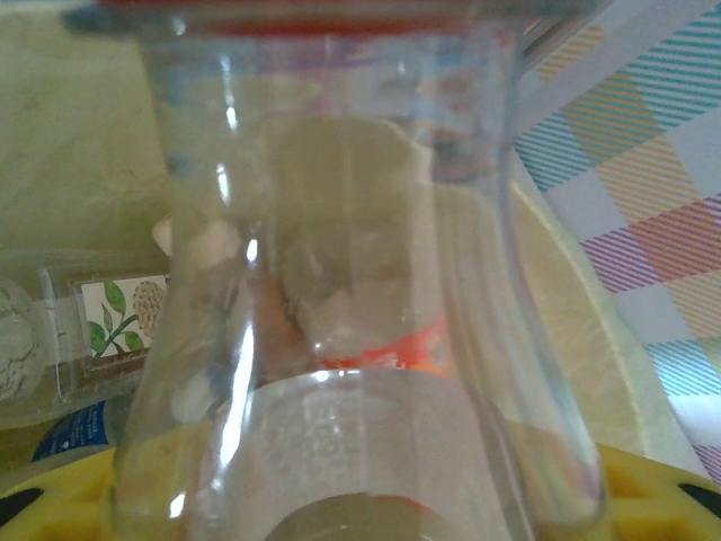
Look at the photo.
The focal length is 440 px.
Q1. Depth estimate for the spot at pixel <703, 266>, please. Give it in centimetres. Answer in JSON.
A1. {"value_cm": 52.5}

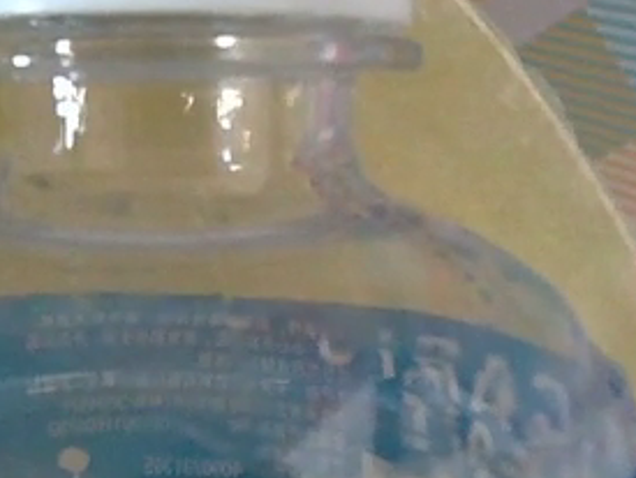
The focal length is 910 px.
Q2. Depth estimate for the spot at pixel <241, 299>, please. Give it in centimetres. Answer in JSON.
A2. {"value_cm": 6.9}

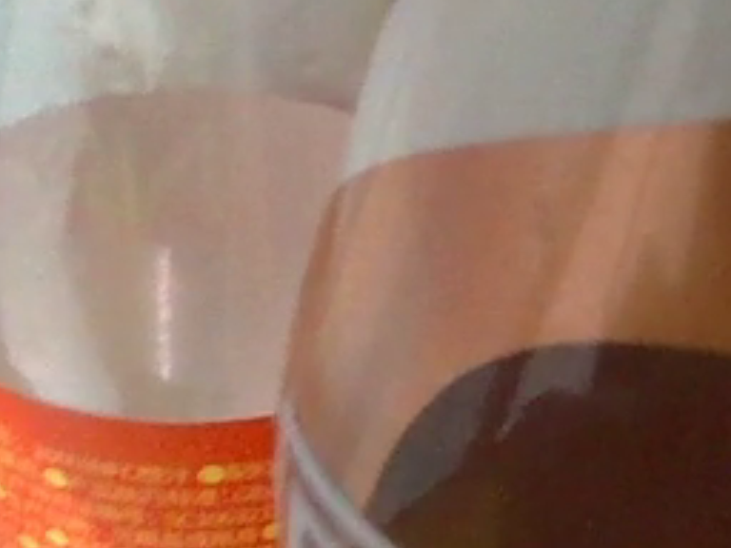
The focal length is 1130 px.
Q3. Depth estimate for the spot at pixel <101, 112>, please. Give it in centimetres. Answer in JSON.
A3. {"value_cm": 9.2}

